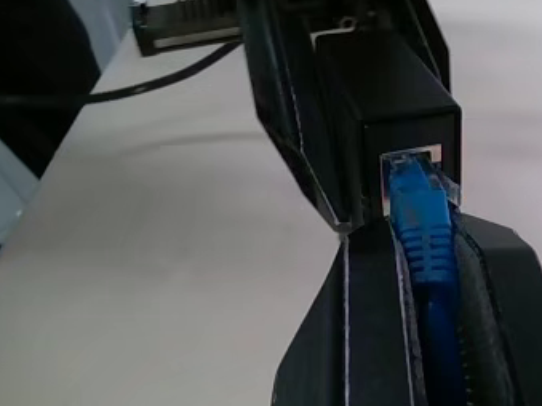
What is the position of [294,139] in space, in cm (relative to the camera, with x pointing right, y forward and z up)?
(0.5, 12.8, 1.3)

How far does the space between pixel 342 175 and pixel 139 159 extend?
0.207 m

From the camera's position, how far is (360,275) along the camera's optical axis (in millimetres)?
76

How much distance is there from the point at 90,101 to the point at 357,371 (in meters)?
0.308

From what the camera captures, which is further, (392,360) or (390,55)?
(390,55)

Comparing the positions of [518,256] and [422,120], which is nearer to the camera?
[518,256]

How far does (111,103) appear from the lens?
347 millimetres

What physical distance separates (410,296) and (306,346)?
1.3 cm

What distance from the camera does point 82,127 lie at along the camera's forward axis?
337mm

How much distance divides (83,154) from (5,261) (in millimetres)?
69

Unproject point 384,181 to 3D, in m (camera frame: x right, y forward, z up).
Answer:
(0.021, 0.115, 0.004)

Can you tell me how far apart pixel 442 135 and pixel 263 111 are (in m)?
0.042

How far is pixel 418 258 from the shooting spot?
82 mm

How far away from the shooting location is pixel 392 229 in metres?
0.086

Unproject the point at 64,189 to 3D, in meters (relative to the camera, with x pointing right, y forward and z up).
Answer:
(-0.094, 0.307, 0.006)

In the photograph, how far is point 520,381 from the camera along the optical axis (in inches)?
2.31

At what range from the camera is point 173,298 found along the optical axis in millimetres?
251

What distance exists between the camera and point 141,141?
0.324 meters

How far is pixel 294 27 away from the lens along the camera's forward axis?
0.141 metres

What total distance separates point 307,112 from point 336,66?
0.036ft

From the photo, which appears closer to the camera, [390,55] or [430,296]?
[430,296]
